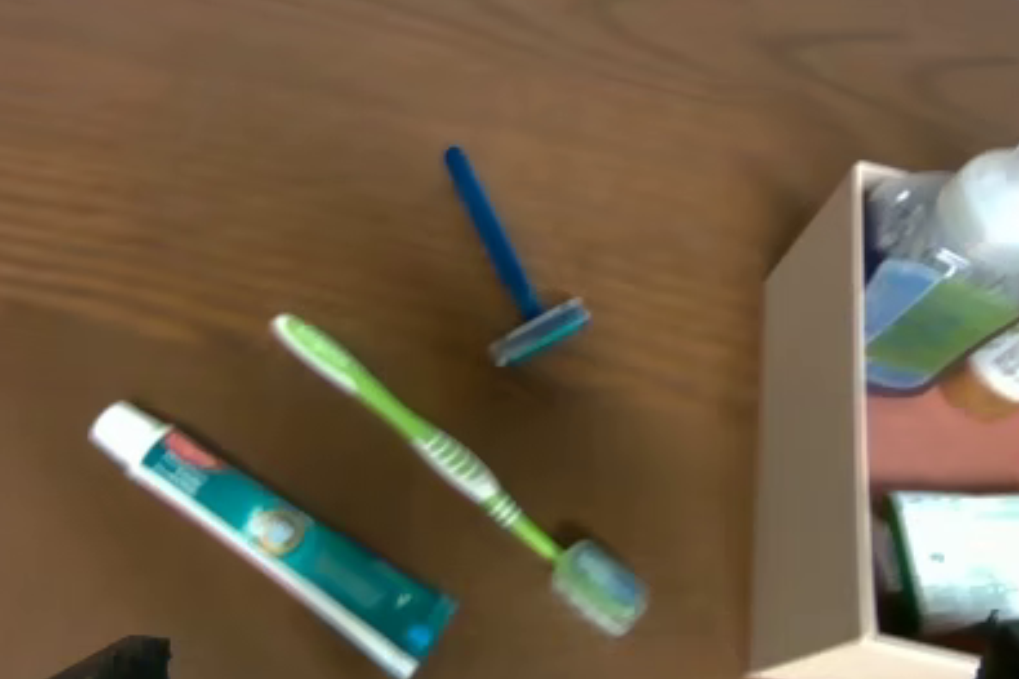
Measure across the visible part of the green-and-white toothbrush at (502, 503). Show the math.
Actual span ≈ 18.6 cm
Edge pixels: (282, 315), (635, 617)
Apparent span = sqrt((635 - 282)^2 + (617 - 315)^2) = 465 px
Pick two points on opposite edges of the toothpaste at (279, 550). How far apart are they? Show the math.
Actual span ≈ 14.6 cm
Edge pixels: (91, 433), (433, 645)
Apparent span = sqrt((433 - 91)^2 + (645 - 433)^2) = 402 px
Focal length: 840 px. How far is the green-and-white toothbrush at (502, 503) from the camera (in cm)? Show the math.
Distance = focal length * actual span / apparent span = 840 * 18.6 / 465 = 33.6 cm
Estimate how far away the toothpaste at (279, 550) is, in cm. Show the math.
Distance = focal length * actual span / apparent span = 840 * 14.6 / 402 = 30.5 cm
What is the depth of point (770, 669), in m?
0.310
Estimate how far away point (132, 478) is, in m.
0.312
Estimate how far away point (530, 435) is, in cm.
35.3
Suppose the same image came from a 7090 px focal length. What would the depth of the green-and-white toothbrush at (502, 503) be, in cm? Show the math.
Distance = focal length * actual span / apparent span = 7090 * 18.6 / 465 = 283.6 cm
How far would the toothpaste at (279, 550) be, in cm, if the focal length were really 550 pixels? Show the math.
Distance = focal length * actual span / apparent span = 550 * 14.6 / 402 = 20.0 cm
